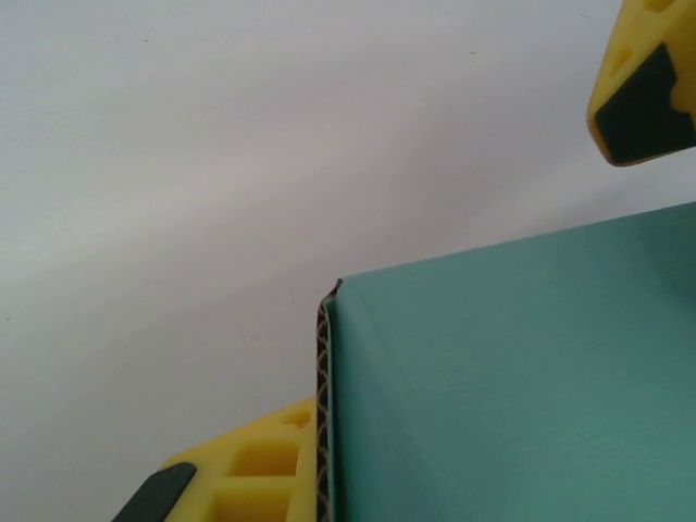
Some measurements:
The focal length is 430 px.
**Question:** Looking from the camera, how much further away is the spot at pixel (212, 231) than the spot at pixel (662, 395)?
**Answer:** Relative to the camera, the spot at pixel (212, 231) is deeper than the spot at pixel (662, 395) by 12.6 centimeters.

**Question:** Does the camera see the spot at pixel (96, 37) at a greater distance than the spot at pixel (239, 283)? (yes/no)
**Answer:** Yes

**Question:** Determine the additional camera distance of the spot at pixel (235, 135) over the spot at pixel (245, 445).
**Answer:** Compared with the spot at pixel (245, 445), the spot at pixel (235, 135) is farther from the lens by 16.9 centimeters.

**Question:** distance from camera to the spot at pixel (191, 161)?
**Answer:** The distance between the lens and the spot at pixel (191, 161) is 22.2 centimeters.

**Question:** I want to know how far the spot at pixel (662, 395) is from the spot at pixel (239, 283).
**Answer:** The Euclidean distance from the spot at pixel (662, 395) to the spot at pixel (239, 283) measures 14.5 centimeters.

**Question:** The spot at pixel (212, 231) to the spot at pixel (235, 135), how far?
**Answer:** The distance separating the spot at pixel (212, 231) and the spot at pixel (235, 135) is roughly 7.4 centimeters.

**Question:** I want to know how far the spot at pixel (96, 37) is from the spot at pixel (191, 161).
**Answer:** Taking depth into account, the spot at pixel (96, 37) and the spot at pixel (191, 161) are 15.9 centimeters apart.

